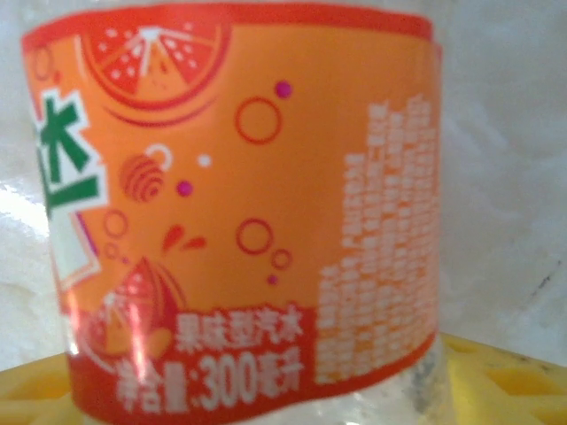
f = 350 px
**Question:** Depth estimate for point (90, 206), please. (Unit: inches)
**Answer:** 2.1 in

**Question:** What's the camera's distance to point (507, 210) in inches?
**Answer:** 3.5 in

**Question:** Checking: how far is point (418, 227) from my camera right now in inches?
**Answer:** 2.5 in

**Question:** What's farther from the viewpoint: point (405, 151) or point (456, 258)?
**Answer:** Point (456, 258)

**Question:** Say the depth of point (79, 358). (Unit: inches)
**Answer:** 2.3 in

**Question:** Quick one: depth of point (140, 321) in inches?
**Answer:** 2.0 in

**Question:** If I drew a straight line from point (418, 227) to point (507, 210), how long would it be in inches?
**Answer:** 1.7 in

